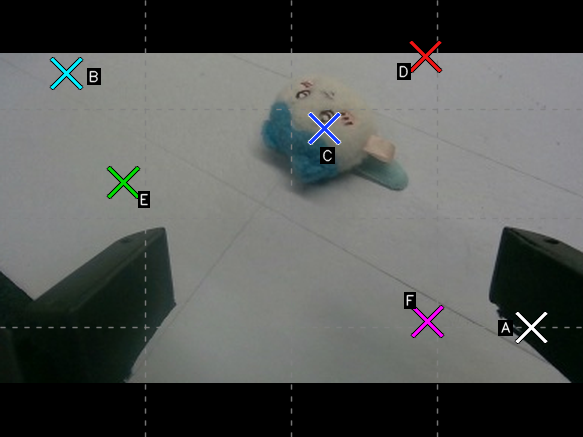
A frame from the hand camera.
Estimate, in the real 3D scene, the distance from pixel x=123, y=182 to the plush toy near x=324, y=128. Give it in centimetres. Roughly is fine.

About 13 cm.

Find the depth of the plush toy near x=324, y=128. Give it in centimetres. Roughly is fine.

I'd estimate 17 cm.

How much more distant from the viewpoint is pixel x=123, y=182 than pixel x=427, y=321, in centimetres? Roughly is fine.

Pixel x=123, y=182 is farther by 5 cm.

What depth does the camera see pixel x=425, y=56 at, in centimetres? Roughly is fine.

Estimated at 23 cm.

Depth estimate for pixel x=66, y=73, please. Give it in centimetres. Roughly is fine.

Close to 25 cm.

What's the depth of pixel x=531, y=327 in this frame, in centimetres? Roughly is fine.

I'd estimate 8 cm.

